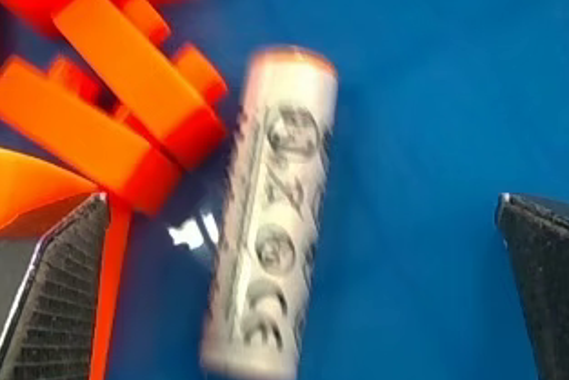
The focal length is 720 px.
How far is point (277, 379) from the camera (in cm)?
9.9
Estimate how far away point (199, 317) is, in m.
0.116
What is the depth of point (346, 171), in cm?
11.7
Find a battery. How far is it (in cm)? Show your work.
Location: (266, 215)
Opposite edges: (223, 208), (318, 223)
Size in pixels = sqrt((318 - 223)^2 + (223 - 208)^2) = 96 px
Actual size: about 1.4 cm
Distance from the camera = focal length * actual size / size in pixels = 720 * 1.4 / 96 = 10.5 cm
